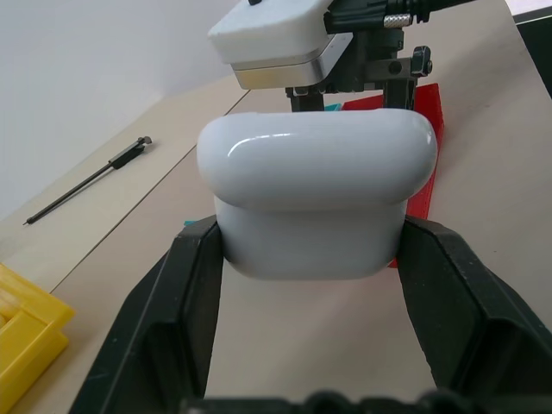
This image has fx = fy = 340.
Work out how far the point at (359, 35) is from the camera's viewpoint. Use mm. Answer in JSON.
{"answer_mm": 148}
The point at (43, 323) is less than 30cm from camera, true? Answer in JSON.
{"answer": true}
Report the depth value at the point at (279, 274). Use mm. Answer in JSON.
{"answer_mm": 93}
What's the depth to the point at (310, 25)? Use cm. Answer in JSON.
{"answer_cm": 10.9}
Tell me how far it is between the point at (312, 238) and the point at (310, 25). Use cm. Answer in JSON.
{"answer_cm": 7.1}
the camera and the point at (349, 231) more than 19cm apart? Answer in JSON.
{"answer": false}
